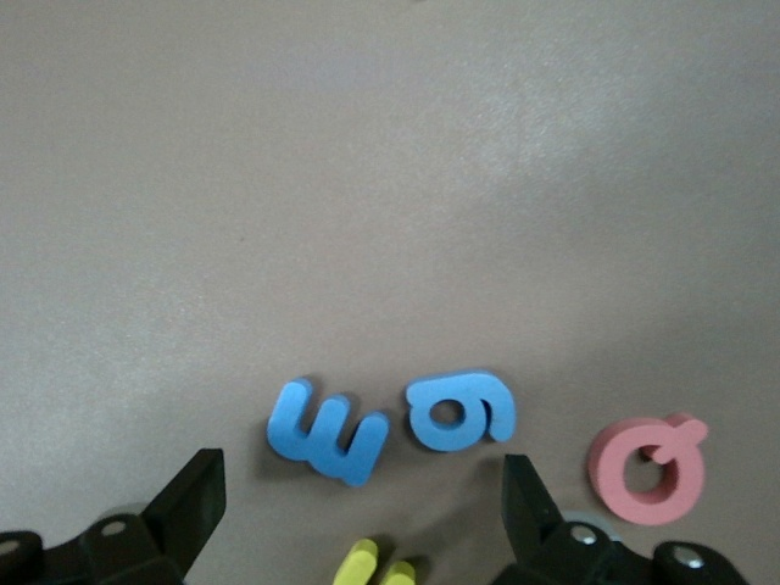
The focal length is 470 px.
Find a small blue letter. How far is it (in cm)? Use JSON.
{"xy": [315, 447], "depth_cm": 14.9}
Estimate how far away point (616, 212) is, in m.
0.150
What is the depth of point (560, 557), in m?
0.096
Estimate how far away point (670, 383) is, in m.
0.150
